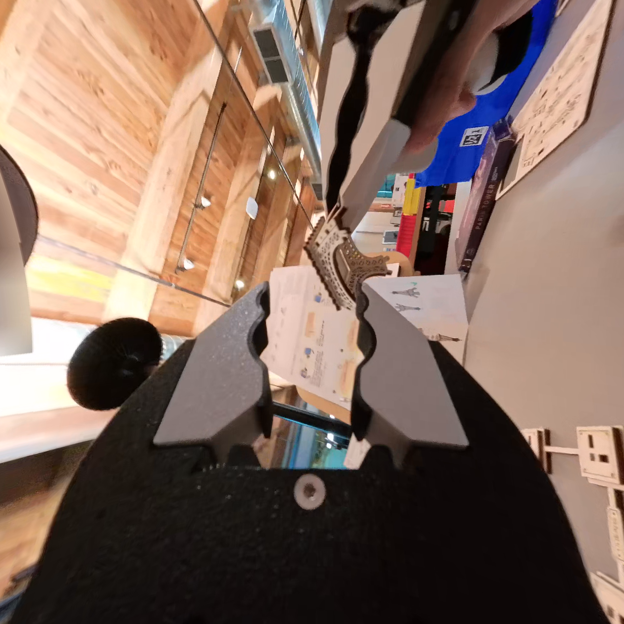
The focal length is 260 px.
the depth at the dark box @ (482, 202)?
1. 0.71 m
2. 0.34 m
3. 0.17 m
2
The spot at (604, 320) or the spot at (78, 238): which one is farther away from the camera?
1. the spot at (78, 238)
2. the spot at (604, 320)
1
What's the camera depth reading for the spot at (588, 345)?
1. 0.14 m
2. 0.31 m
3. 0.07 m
1
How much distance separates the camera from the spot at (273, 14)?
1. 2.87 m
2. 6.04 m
1
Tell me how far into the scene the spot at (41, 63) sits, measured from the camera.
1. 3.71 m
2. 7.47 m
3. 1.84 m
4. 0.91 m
3
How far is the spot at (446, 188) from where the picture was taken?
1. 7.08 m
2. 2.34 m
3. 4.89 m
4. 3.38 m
4
